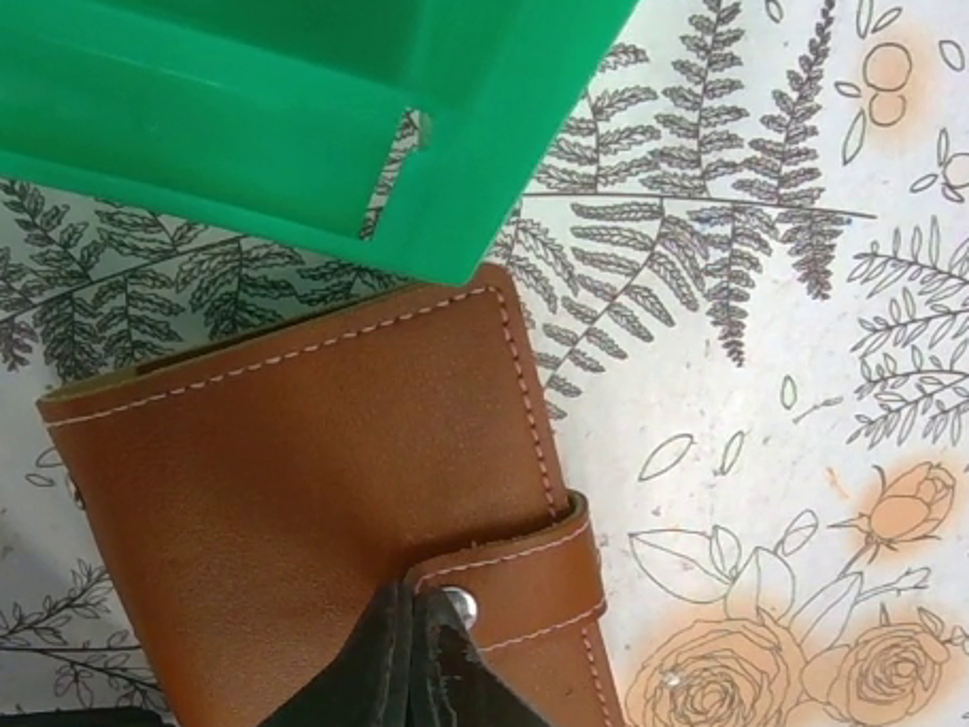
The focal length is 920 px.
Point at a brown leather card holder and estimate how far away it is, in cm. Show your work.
Pixel: (307, 464)
Edge pixels: (137, 634), (584, 506)
Apparent size = sqrt((584 - 137)**2 + (634 - 506)**2) = 465 px
Actual size ~ 7.9 cm
Depth = focal length * actual size / apparent size = 920 * 7.9 / 465 = 15.6 cm
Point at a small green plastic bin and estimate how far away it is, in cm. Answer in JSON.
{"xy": [200, 98], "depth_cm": 10.4}
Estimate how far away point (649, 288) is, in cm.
16.2
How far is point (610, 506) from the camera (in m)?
0.18
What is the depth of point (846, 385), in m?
0.17
